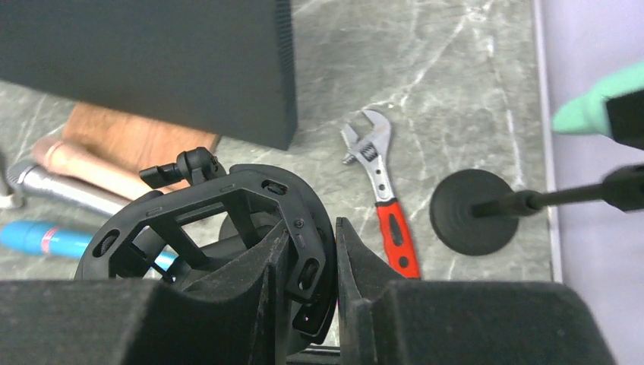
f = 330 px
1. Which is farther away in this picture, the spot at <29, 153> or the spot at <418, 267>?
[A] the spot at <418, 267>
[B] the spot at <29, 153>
B
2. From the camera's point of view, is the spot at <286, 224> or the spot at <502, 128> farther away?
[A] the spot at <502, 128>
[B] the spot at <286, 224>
A
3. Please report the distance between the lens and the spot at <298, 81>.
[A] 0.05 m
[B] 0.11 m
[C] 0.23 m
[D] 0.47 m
D
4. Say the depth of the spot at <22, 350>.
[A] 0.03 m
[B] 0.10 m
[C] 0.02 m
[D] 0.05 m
A
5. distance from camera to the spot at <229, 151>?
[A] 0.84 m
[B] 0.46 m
B
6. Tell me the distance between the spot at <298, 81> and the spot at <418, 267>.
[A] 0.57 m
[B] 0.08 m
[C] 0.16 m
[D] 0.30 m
D
